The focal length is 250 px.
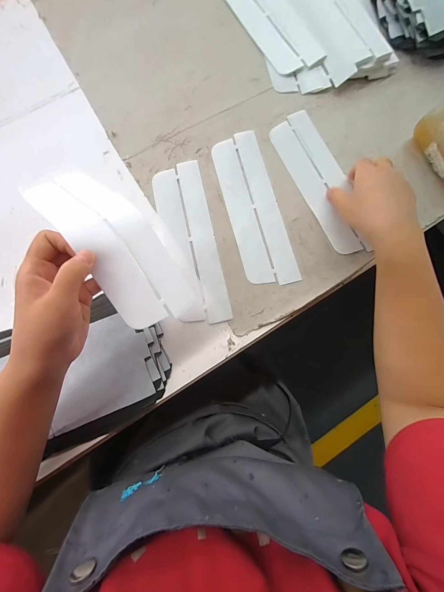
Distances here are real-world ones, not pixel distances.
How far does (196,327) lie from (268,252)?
13.7cm

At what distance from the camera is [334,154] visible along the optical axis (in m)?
0.360

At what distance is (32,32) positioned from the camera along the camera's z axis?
1.238 feet

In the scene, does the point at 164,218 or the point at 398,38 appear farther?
the point at 398,38

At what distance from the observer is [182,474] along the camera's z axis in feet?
0.699

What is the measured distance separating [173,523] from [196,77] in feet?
1.707

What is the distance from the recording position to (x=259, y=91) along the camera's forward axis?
0.376 meters

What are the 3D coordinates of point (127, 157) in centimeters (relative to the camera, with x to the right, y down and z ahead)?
(-13.6, -19.8, 35.4)

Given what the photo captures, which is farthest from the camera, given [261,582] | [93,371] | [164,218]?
[164,218]

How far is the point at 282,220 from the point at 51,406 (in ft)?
1.108

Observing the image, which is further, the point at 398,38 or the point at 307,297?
the point at 398,38

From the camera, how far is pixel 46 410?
0.752 feet

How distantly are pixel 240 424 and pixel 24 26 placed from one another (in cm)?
68.1

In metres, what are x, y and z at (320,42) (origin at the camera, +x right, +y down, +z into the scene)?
(0.147, -0.378, 0.370)

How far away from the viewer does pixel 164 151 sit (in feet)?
1.171

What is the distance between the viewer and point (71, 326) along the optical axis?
0.658 ft

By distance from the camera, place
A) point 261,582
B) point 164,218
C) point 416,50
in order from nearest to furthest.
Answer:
point 261,582 → point 164,218 → point 416,50

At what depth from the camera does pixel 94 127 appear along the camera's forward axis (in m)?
0.359

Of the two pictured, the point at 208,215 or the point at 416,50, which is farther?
the point at 416,50

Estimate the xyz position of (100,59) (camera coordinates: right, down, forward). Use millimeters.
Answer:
(-184, -358, 375)

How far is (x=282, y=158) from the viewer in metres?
0.358

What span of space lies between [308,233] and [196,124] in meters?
0.230

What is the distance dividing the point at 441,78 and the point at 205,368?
0.562 metres
